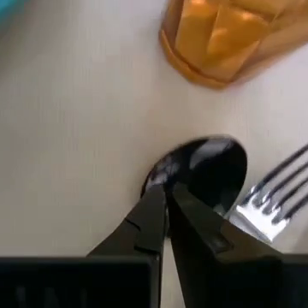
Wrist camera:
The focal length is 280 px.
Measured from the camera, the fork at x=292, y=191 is 149 millimeters away.
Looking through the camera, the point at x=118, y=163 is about 131 millimeters away.
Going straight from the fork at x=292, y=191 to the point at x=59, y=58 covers 138 millimeters.
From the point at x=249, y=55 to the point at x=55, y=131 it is 90 millimeters.
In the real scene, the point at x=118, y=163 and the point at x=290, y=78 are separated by 115 millimeters, point to point.
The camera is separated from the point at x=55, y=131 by 126 millimeters.
